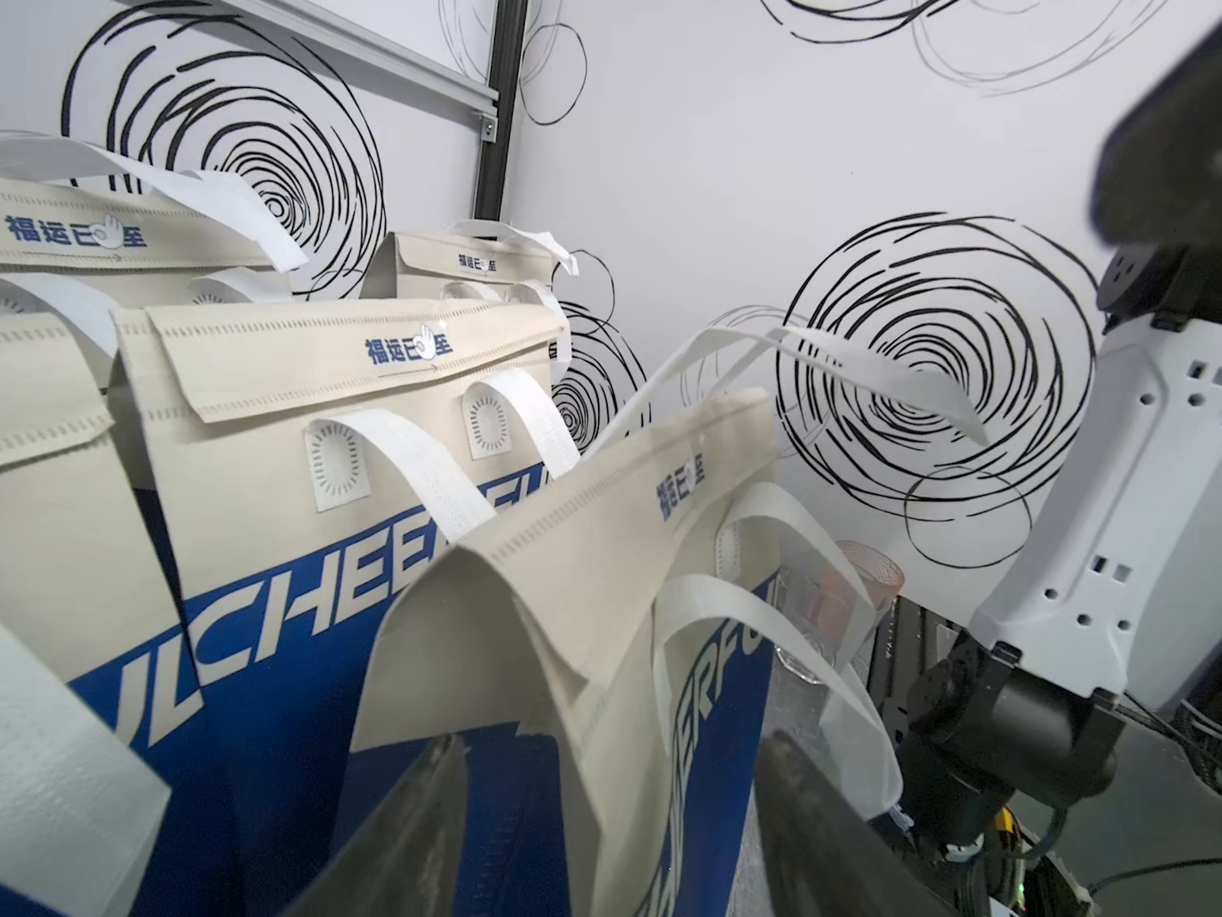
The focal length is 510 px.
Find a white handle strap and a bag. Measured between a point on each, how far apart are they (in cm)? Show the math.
White handle strap: pixel (472, 227), depth ≈ 48.3 cm
Bag: pixel (50, 753), depth ≈ 10.4 cm
Difference in the image plane ≈ 26.4 cm
Depth difference = 48.3 − 10.4 = 37.9 cm
Distance = √(difference in the image plane² + depth difference²) = √(26.4² + 37.9²) = 46.2 cm
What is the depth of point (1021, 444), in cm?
54.9
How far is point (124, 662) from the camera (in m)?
0.144
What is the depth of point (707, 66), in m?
0.621
